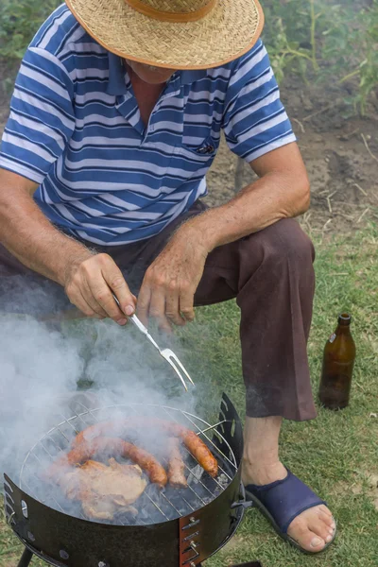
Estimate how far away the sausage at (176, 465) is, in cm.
229.1
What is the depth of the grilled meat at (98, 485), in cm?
217.8
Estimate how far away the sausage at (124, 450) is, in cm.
231.2
